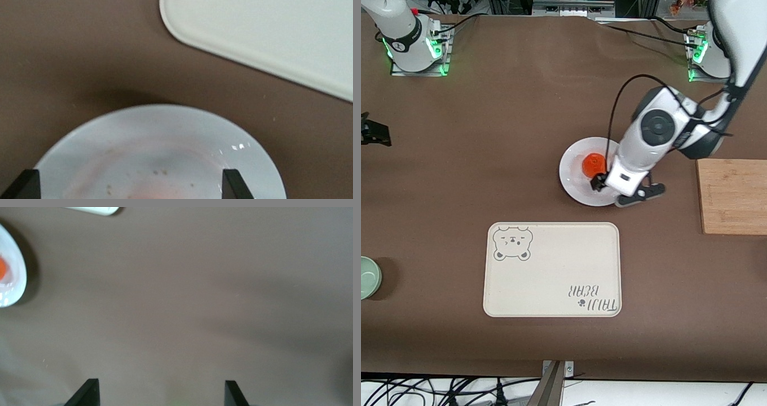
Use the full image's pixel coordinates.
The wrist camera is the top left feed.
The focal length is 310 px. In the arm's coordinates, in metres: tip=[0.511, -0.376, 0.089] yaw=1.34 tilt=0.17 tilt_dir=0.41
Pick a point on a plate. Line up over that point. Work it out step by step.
Plate: at (85, 150)
Where the gripper would land: (127, 113)
Gap right in the image ≈ -0.036 m
Gap up in the image ≈ -0.032 m
Image right, in the arm's axes = (cos(yaw), sin(yaw)) = (cos(1.34), sin(1.34)) = (0.229, 0.973)
Image up, in the arm's axes = (-sin(yaw), cos(yaw)) = (-0.973, 0.229)
Move = gap right × image right + gap up × image up = -0.036 × (0.229, 0.973) + (-0.032) × (-0.973, 0.229) = (0.023, -0.042) m
Goal = tip + move = (0.511, -0.376) + (0.023, -0.042) = (0.534, -0.418) m
Length of the move = √(0.023² + (-0.042)²) = 0.048 m
Lined up before the move (within 0.02 m)? 0.048 ≥ 0.02, so no
